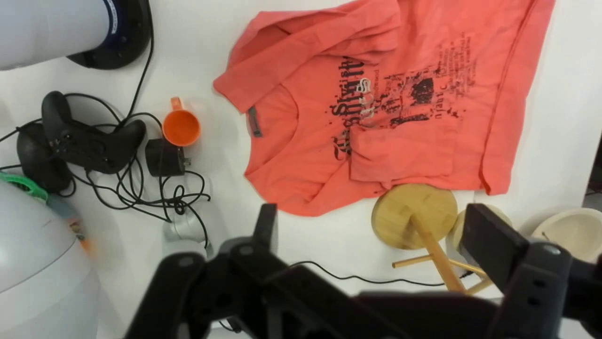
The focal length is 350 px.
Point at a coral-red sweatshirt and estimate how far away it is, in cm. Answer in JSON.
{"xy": [324, 145], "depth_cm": 60.2}
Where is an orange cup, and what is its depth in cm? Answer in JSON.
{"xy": [181, 126], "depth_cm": 55.5}
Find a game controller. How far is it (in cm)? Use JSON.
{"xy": [89, 138], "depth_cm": 53.8}
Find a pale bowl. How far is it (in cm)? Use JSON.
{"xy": [571, 233], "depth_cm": 68.9}
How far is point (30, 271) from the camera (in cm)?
27.1
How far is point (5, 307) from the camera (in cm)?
26.3
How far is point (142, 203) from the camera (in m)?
0.628
